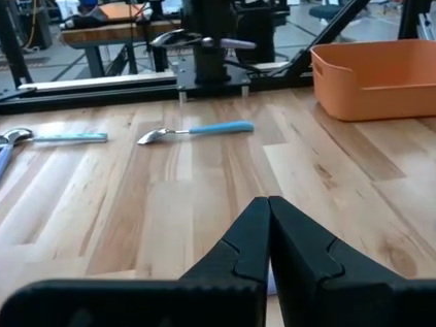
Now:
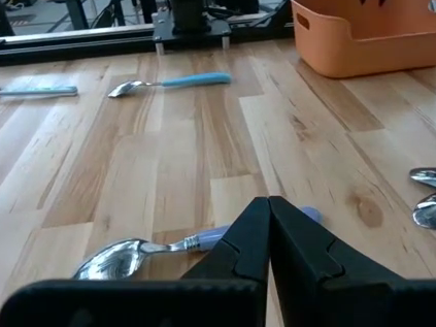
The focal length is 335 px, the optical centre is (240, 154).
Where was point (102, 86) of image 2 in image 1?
[130, 133]
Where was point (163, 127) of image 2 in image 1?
[193, 174]
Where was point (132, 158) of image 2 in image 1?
[167, 205]
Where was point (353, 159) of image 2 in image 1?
[380, 208]
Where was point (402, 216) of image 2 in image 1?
[435, 265]
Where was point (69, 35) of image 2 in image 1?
[95, 83]
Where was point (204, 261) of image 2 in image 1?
on the gripper
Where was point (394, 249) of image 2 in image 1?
hidden
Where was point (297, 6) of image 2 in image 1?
[315, 57]
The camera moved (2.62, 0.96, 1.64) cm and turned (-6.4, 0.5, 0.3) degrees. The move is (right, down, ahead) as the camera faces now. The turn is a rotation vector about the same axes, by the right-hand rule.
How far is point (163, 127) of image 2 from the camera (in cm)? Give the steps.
Match in image 1: (193, 174)
Lens distortion: small
Without the rotation = (193, 174) rotated by (6.4, -0.5, -0.3) degrees = (190, 137)
Disparity in x = 190 - 163 = 27 px
Pixels from centre = 190 - 240 = -50 px
Depth = (focal length * move right - pixels from centre * move ahead) / disparity = (335 * 2.62 - (-50) * 1.64) / 27 = (877.7 - (-82)) / 27 = 959.7 / 27 = 35.5 cm
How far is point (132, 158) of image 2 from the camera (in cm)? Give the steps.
Match in image 1: (167, 205)
Lens distortion: small
Without the rotation = (167, 205) rotated by (6.4, -0.5, -0.3) degrees = (165, 168)
Disparity in x = 165 - 132 = 33 px
Pixels from centre = 165 - 240 = -75 px
Depth = (focal length * move right - pixels from centre * move ahead) / disparity = (335 * 2.62 - (-75) * 1.64) / 33 = (877.7 - (-123)) / 33 = 1000.7 / 33 = 30.3 cm
